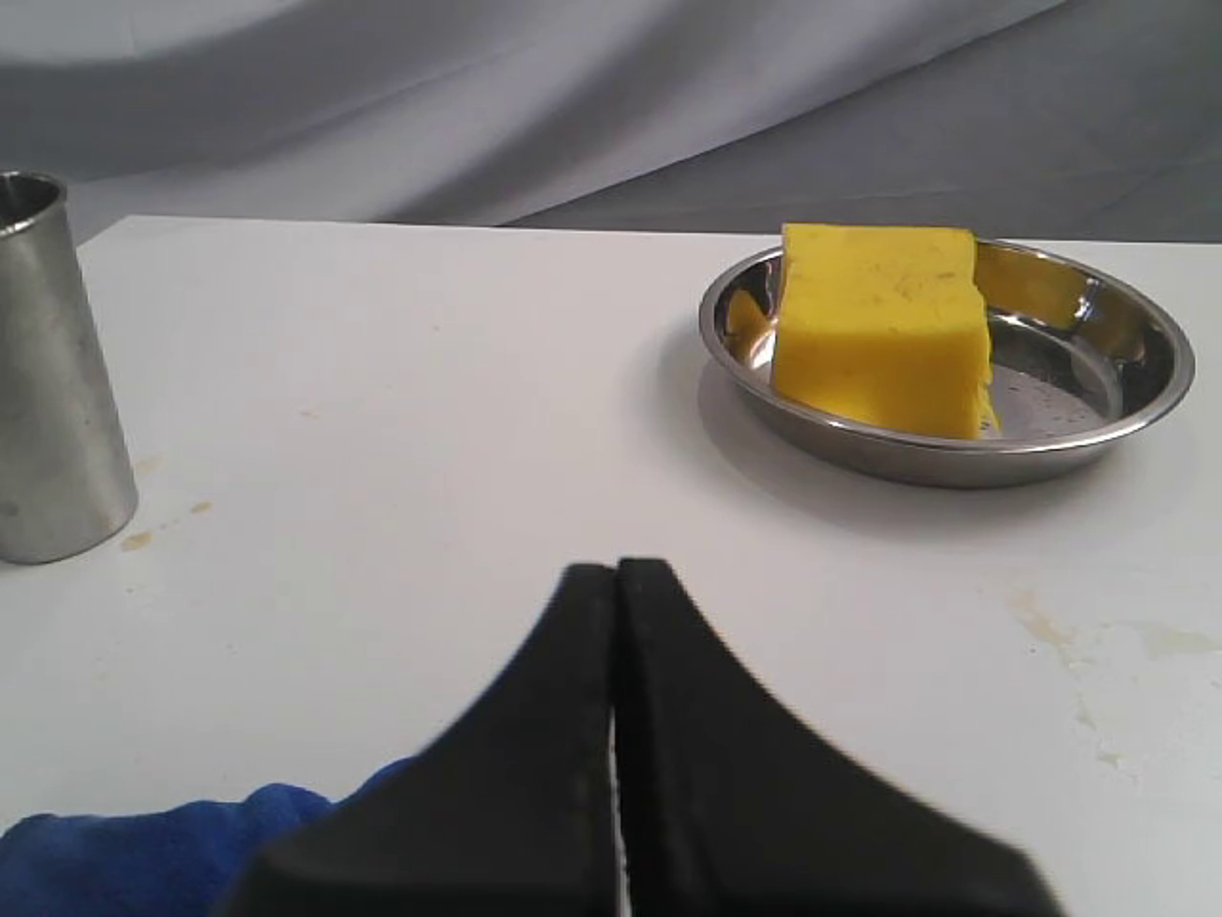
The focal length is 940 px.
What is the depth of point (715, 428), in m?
0.475
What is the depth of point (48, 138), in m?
1.128
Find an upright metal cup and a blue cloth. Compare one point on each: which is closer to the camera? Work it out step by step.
Upright metal cup: at (46, 373), depth ≈ 38.0 cm
Blue cloth: at (153, 862), depth ≈ 25.5 cm
Comparison: 25.5 < 38.0
Closer to the camera: blue cloth
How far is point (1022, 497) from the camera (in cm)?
42.0
